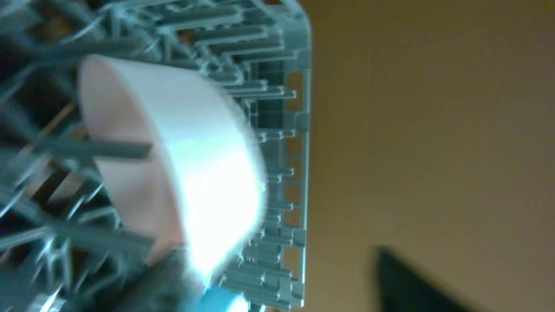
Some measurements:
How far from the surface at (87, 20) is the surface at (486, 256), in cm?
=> Best guess: 62.2 cm.
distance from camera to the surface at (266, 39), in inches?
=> Around 13.1 in.
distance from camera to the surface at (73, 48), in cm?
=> I'd say 17.3 cm.
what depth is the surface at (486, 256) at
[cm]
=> Estimated at 47.3 cm.
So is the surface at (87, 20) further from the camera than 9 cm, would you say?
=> Yes.
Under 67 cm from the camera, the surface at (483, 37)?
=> Yes.
